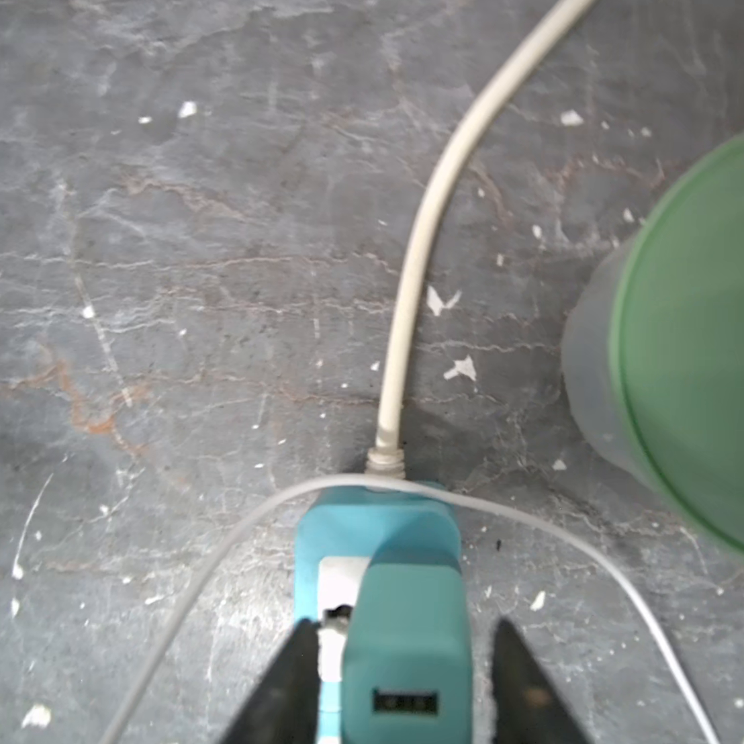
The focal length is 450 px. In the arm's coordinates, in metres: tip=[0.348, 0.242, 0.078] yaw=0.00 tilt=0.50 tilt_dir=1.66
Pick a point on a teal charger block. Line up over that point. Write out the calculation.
Teal charger block: pixel (406, 676)
Spot straight below the gripper: (413, 639)
Offset right in the image ≈ 0.000 m
Offset up in the image ≈ 0.002 m
Image right, in the arm's axes = (cos(yaw), sin(yaw)) = (cos(0.00), sin(0.00)) = (1.000, 0.000)
Image up, in the arm's axes = (-sin(yaw), cos(yaw)) = (0.000, 1.000)
Move = offset right × image right + offset up × image up = 0.000 × (1.000, 0.000) + 0.002 × (0.000, 1.000) = (0.000, 0.002) m
Goal = tip + move = (0.348, 0.242) + (0.000, 0.002) = (0.348, 0.244) m
Distance to move = √(0.000² + 0.002²) = 0.002 m
Lined up to begin with (within 0.02 m)? 0.002 < 0.02, so yes
